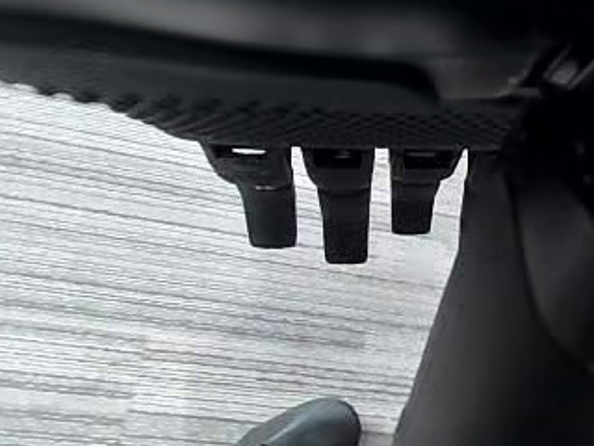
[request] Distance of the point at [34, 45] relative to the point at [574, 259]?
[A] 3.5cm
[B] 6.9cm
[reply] [B] 6.9cm
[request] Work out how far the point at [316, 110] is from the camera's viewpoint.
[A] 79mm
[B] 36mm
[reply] [A] 79mm
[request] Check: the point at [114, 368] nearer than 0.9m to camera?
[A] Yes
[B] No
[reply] [A] Yes
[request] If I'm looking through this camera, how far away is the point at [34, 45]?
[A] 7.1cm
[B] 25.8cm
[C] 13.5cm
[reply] [A] 7.1cm
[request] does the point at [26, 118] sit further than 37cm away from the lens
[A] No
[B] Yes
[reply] [B] Yes
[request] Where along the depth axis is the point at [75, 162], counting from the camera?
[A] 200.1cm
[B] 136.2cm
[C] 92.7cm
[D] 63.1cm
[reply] [D] 63.1cm
